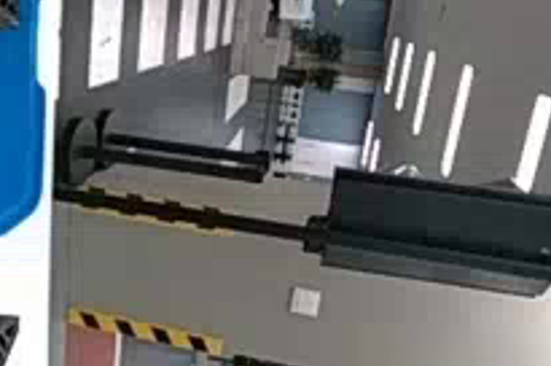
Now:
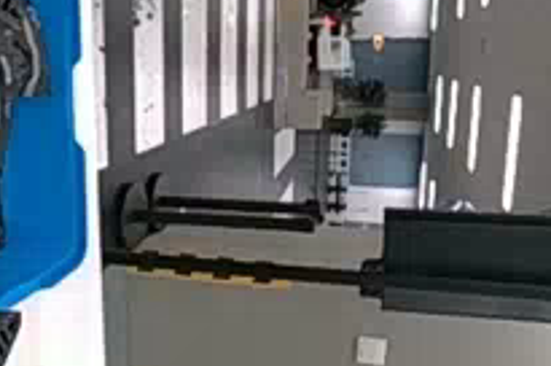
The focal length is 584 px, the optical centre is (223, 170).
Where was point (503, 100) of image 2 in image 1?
[455, 69]
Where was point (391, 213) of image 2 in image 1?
[340, 173]
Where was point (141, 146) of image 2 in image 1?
[94, 81]
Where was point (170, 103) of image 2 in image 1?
[127, 39]
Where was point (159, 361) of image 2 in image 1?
[99, 299]
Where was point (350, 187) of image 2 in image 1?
[298, 138]
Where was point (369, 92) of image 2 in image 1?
[326, 46]
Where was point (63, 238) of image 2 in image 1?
[16, 184]
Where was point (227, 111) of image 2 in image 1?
[184, 52]
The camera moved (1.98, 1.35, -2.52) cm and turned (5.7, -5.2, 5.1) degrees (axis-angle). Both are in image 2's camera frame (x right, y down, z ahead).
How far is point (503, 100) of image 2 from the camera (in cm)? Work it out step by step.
Same point in image 1: (455, 69)
Lens distortion: small
Without the rotation = (455, 69) rotated by (-5.7, 5.2, -5.1) degrees = (507, 102)
Disparity in x = 507 - 503 = 4 px, too small to triangulate
Estimated depth: about 675.0 cm
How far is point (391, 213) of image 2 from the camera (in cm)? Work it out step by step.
Same point in image 1: (340, 173)
Lens distortion: small
Without the rotation = (340, 173) rotated by (-5.7, 5.2, -5.1) degrees = (399, 219)
Disparity in x = 399 - 391 = 8 px, too small to triangulate
Estimated depth: about 186.6 cm
